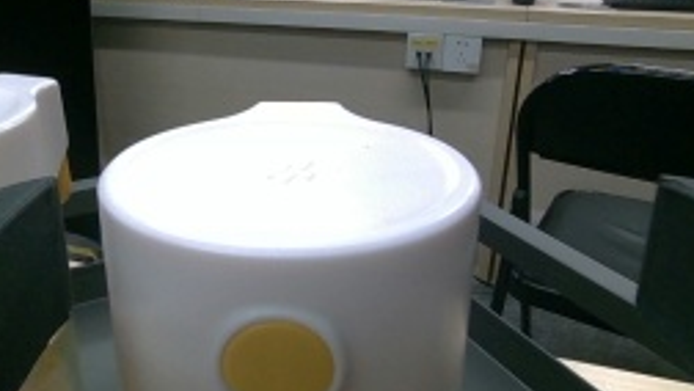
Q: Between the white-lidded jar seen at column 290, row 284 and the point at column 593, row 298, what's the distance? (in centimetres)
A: 18.5
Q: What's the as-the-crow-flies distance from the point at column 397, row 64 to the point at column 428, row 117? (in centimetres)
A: 15.3
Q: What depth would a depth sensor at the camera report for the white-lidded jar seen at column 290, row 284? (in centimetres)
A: 8.7
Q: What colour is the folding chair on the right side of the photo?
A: The folding chair is black.
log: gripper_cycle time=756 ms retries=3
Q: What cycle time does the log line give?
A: 756 ms
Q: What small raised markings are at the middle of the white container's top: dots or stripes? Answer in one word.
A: Dots
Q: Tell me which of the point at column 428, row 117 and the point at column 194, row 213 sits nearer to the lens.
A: point at column 194, row 213
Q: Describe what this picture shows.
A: A white cylindrical container with a round yellow spot on its front stands between dark grey panels, with a chair and a wall socket behind it.
